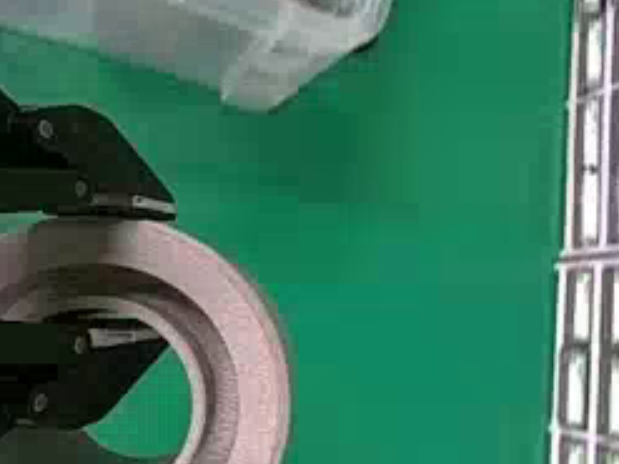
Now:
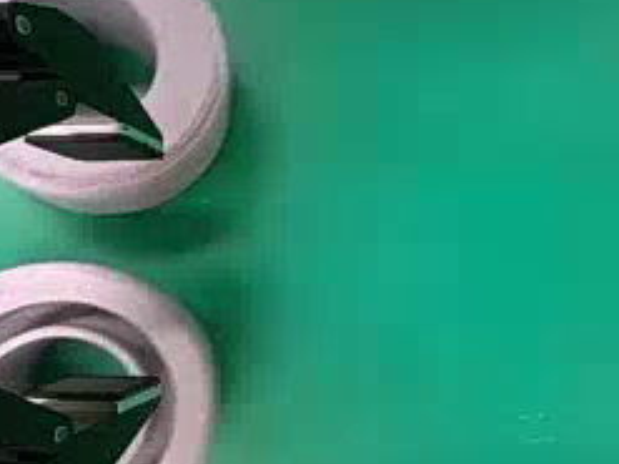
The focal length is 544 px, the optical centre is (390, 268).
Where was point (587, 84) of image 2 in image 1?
[309, 328]
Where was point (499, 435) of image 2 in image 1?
out of view
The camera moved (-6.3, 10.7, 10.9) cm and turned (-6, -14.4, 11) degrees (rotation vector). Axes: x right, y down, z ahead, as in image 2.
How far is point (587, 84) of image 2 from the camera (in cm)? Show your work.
Match in image 1: (309, 328)
Lens distortion: small
Corrected for the turn = (309, 328) rotated by (6, 14.4, -11) degrees = (453, 272)
Disparity in y = 272 - 84 = 188 px
Pixels from centre = 272 - 268 = 4 px
Depth = (focal length * move down - pixels from centre * move ahead) / disparity = (544 * 10.7 - 4 * 10.9) / 188 = (5820.8 - 43.6) / 188 = 5777.2 / 188 = 30.7 cm
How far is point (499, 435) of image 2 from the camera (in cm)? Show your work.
Match in image 1: out of view, so can't triangulate
Depth ~ 28.3 cm
